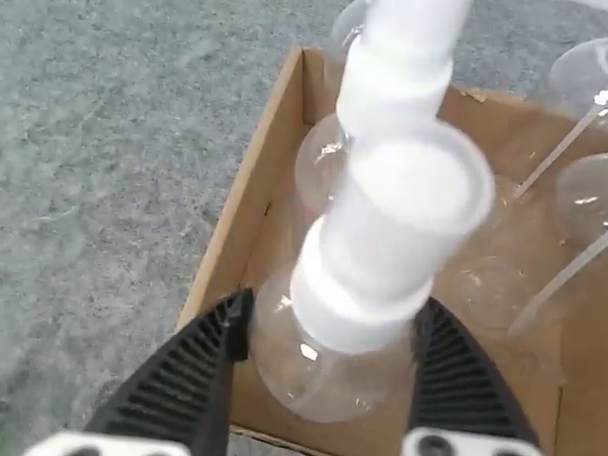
Tell me the distance between the camera and the spot at pixel (292, 21). [inches] Answer: 12.2
depth of the spot at pixel (40, 181)
[inches] Answer: 9.3
What's the depth of the spot at pixel (538, 401) in this frame in inches? Answer: 7.9
